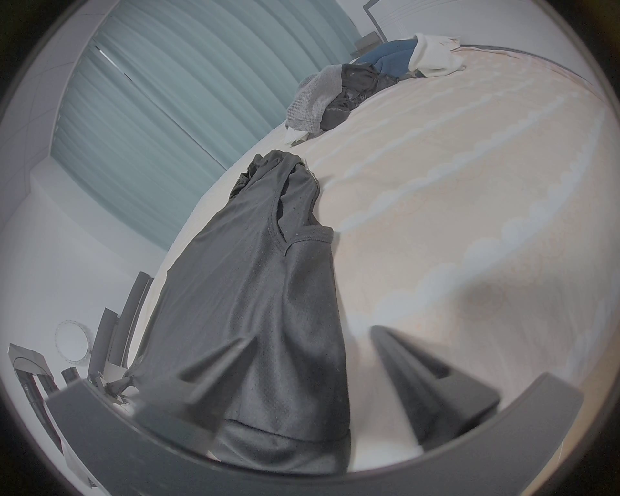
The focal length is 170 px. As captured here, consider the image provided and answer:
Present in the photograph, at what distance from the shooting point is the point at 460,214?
0.269 feet

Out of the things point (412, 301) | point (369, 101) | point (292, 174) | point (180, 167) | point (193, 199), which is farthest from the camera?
point (193, 199)

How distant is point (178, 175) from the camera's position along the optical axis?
1.41m

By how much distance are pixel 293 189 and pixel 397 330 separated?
0.20 meters

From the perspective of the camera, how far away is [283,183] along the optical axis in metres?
0.23

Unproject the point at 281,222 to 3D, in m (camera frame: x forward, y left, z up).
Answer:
(0.191, 0.032, 0.030)

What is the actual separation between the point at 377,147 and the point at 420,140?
50mm

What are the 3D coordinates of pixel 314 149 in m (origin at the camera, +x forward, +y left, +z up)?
(0.276, -0.008, 0.177)

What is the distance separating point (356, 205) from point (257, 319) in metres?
0.13

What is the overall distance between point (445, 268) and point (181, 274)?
1.663 feet

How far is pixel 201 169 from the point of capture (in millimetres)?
1419

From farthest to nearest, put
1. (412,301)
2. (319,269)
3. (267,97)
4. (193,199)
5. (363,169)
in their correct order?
(193,199) > (267,97) > (363,169) > (319,269) > (412,301)

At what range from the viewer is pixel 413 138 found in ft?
0.48

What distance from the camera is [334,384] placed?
73mm

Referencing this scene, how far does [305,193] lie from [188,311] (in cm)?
26.1

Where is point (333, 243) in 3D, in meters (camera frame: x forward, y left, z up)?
(0.135, -0.019, 0.004)

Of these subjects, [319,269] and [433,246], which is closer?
[433,246]

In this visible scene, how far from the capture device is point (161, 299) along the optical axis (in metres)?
0.40

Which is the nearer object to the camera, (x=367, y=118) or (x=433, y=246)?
(x=433, y=246)

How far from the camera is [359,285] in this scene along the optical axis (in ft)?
0.33

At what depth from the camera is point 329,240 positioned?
128 mm

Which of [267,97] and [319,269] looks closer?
[319,269]

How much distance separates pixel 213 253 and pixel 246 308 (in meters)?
0.18
